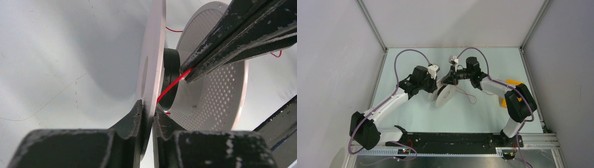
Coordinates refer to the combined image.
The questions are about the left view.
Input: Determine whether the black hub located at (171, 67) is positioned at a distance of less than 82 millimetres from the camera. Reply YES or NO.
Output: NO
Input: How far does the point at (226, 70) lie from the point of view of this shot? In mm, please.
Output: 140 millimetres or so.
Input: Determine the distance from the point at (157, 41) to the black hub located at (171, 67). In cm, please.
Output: Roughly 6.9 centimetres in a straight line.
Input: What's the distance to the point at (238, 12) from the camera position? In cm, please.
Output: Looks like 7.5 centimetres.
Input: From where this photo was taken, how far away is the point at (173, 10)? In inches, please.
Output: The point at (173, 10) sits about 12.0 inches away.
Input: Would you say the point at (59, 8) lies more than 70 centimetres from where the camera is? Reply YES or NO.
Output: NO
